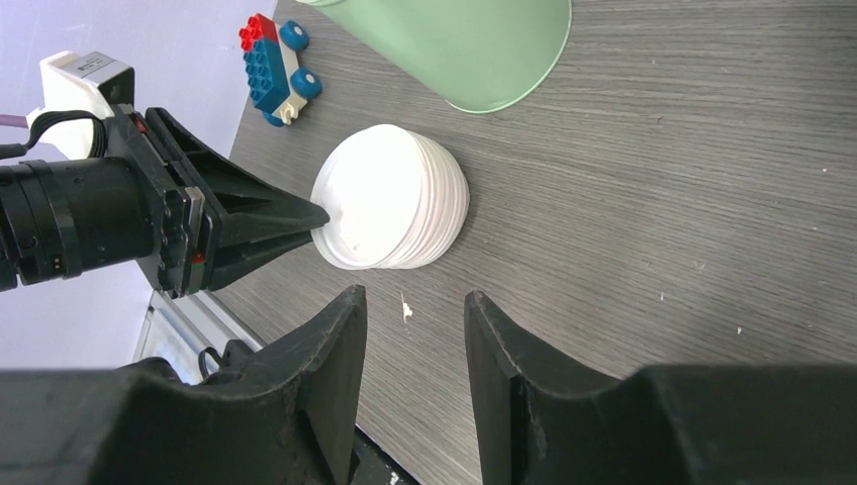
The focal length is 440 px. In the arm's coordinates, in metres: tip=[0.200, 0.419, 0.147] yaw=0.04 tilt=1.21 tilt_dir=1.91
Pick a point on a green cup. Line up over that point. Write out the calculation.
Green cup: pixel (477, 47)
Where the gripper would land: (558, 321)
Gap right in the image ~ -0.008 m
Gap up in the image ~ 0.142 m
Image right, in the arm's axes = (cos(yaw), sin(yaw)) = (cos(0.04), sin(0.04)) = (0.999, 0.040)
Image up, in the arm's axes = (-sin(yaw), cos(yaw)) = (-0.040, 0.999)
Move = gap right * image right + gap up * image up = -0.008 * (0.999, 0.040) + 0.142 * (-0.040, 0.999) = (-0.014, 0.142) m
Target = tip + move = (0.200, 0.419) + (-0.014, 0.142) = (0.186, 0.561) m
Distance to move = sqrt((-0.014)**2 + 0.142**2) = 0.143 m
Already lined up (within 0.02 m)? 0.143 >= 0.02, so no
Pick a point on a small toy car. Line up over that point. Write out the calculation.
Small toy car: pixel (284, 83)
Where the gripper would land: (558, 321)
Gap right in the image ~ -0.223 m
Gap up in the image ~ 0.221 m
Image right, in the arm's axes = (cos(yaw), sin(yaw)) = (cos(0.04), sin(0.04)) = (0.999, 0.040)
Image up, in the arm's axes = (-sin(yaw), cos(yaw)) = (-0.040, 0.999)
Move = gap right * image right + gap up * image up = -0.223 * (0.999, 0.040) + 0.221 * (-0.040, 0.999) = (-0.232, 0.212) m
Target = tip + move = (0.200, 0.419) + (-0.232, 0.212) = (-0.032, 0.631) m
Distance to move = sqrt((-0.232)**2 + 0.212**2) = 0.314 m
Already lined up (within 0.02 m)? 0.314 >= 0.02, so no
